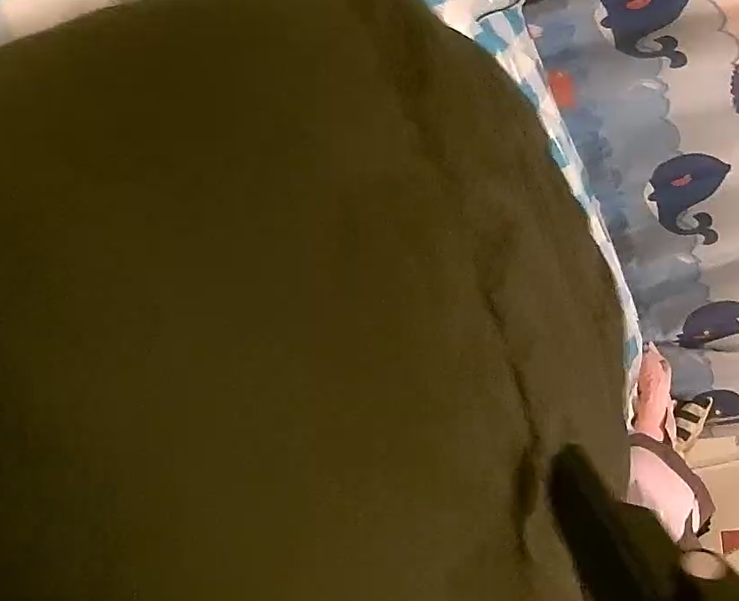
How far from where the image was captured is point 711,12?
854 millimetres

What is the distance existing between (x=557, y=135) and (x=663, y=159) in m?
0.442

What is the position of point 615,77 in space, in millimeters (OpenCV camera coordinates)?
(524, -475, 1017)

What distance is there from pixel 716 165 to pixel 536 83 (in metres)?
0.589

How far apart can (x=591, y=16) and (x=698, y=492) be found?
987mm

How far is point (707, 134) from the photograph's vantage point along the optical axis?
1.029 m

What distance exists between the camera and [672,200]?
1157 millimetres

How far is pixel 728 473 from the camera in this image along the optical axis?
5.339 ft

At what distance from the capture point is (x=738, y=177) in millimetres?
1062

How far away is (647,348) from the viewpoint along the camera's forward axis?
4.508 feet

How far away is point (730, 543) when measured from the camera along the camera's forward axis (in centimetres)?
145.9

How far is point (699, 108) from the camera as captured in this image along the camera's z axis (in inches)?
39.34

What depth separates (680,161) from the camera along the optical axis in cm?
108.9

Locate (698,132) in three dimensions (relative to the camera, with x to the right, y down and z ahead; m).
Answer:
(0.740, -0.380, 1.035)

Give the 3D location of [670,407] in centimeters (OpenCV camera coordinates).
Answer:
(84.0, 29.7, 134.9)

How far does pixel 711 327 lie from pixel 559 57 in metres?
0.844
